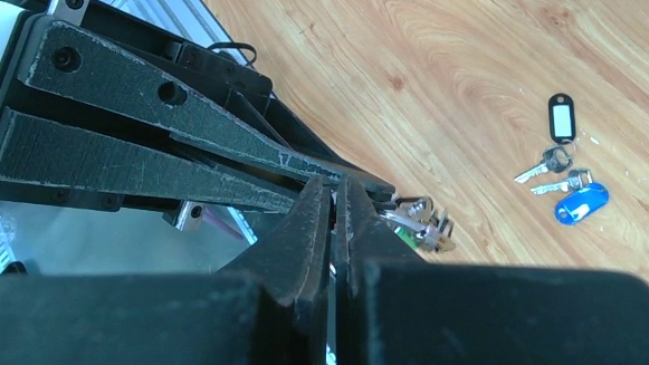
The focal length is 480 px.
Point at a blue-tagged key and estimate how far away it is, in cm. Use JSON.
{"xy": [589, 199], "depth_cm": 42.7}
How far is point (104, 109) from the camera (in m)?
0.153
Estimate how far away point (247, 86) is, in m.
0.206
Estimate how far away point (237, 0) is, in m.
0.626
